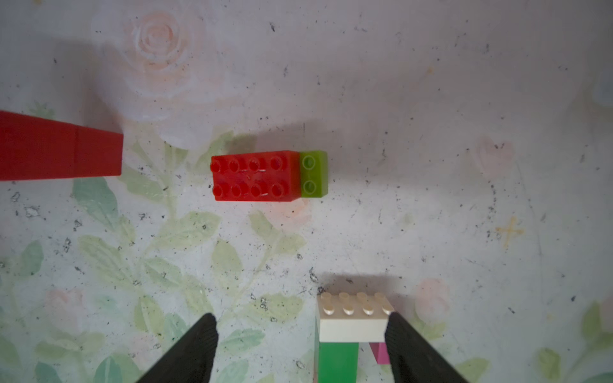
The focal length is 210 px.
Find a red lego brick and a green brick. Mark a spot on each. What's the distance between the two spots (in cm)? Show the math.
Red lego brick: pixel (254, 176), depth ≈ 15.1 cm
Green brick: pixel (314, 160), depth ≈ 15.0 cm
Gap across the image ≈ 4.3 cm
Depth gap = 15.1 − 15.0 = 0.1 cm
Straight-line distance = √(gap across the image² + depth gap²) = √(4.3² + 0.1²) = 4.3 cm
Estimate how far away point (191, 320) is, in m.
0.199
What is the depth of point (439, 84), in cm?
17.1
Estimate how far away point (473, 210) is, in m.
0.188
